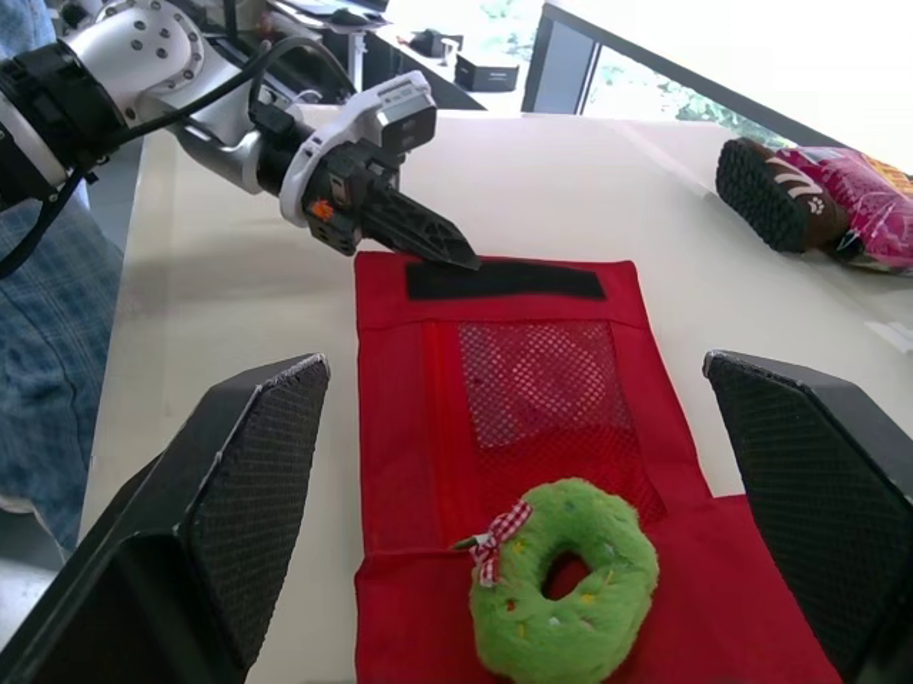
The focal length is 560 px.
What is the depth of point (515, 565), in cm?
20.7
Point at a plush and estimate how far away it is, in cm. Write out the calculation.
Location: (571, 590)
Opposite edges: (470, 602), (658, 567)
Apparent size = √((658 − 470)² + (602 − 567)²) = 191 px
Real size ≈ 7.1 cm
Distance from the camera = focal length × real size ÷ apparent size = 560 × 7.1 ÷ 191 = 20.8 cm
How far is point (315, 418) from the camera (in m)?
0.097
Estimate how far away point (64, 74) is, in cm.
29.7
